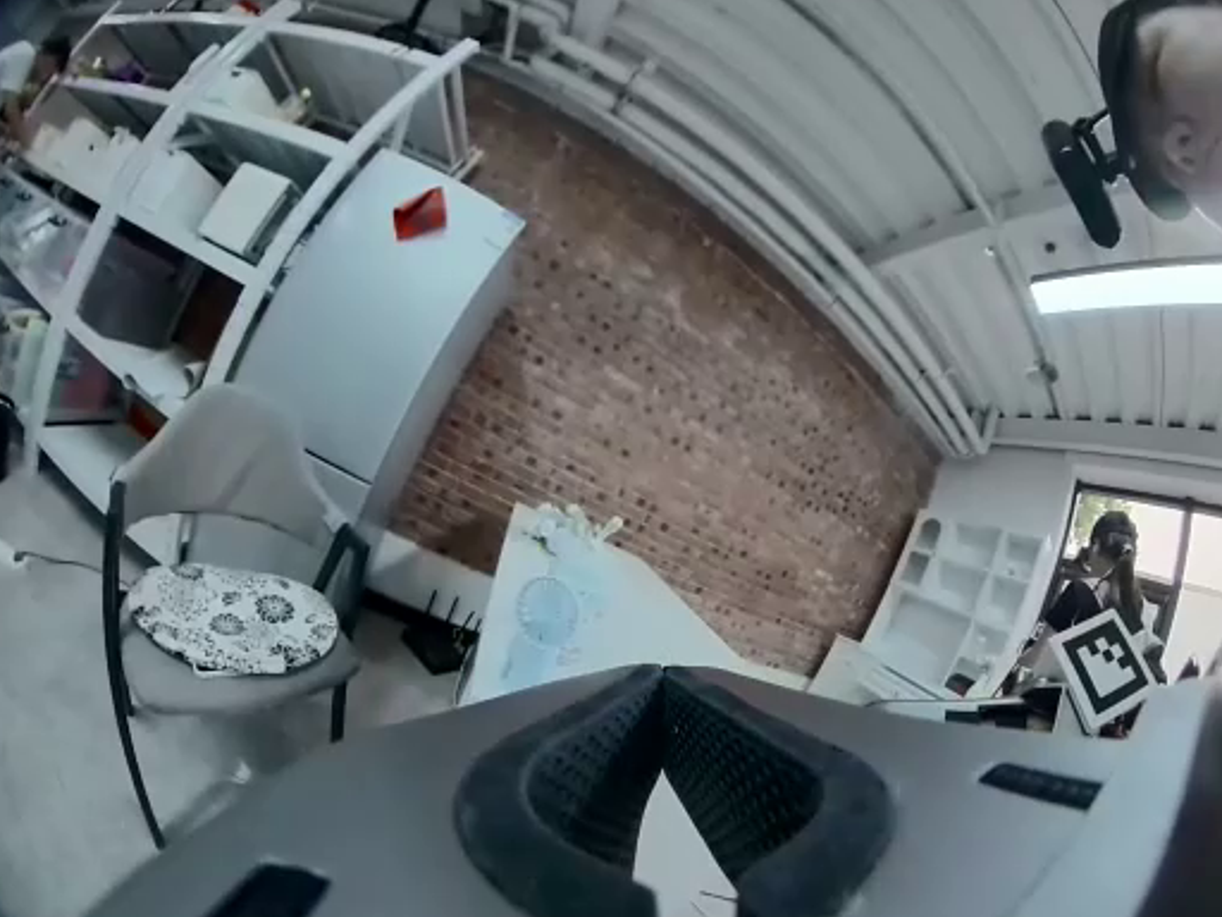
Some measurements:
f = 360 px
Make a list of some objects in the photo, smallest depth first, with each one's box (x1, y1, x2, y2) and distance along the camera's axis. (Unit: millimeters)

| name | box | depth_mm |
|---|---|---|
| red paper | [394, 186, 446, 241] | 735 |
| white refrigerator | [232, 150, 523, 540] | 748 |
| white metal shelving unit | [811, 516, 1053, 719] | 2064 |

